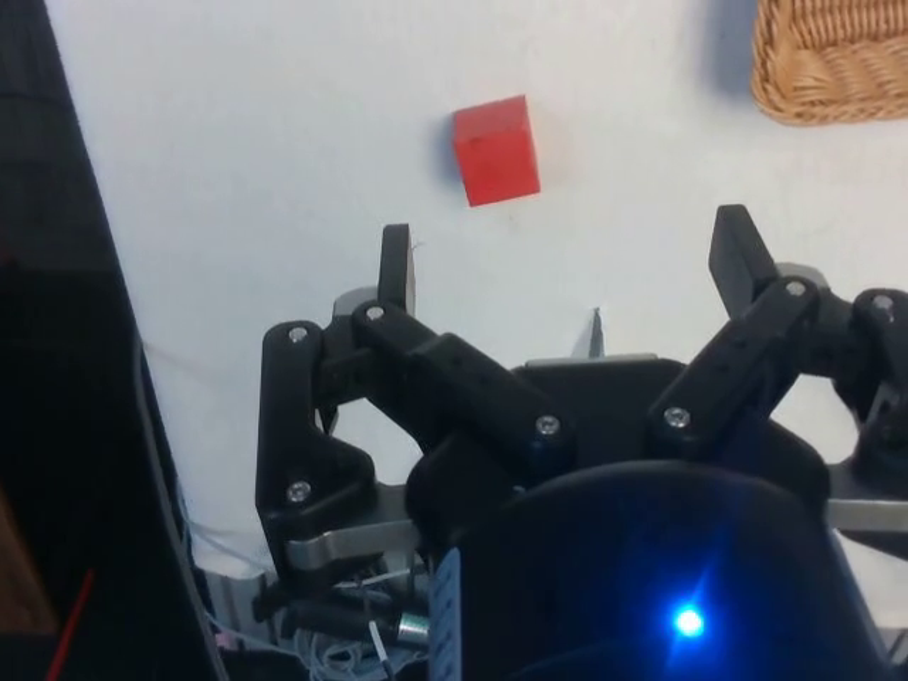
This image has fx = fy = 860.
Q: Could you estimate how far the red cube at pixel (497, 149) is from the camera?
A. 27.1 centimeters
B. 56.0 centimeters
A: B
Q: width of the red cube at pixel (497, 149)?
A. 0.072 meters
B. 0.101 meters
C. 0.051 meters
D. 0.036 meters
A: C
